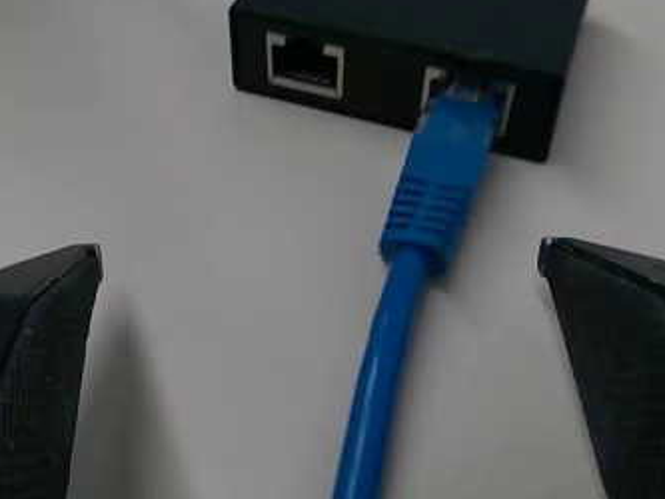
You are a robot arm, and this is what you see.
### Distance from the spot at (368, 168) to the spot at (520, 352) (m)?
approx. 0.039 meters

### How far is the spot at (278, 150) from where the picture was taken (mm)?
approx. 131 millimeters

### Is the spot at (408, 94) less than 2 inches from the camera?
no

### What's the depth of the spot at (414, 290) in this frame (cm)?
approx. 10.4 centimeters

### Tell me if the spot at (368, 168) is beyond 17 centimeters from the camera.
no

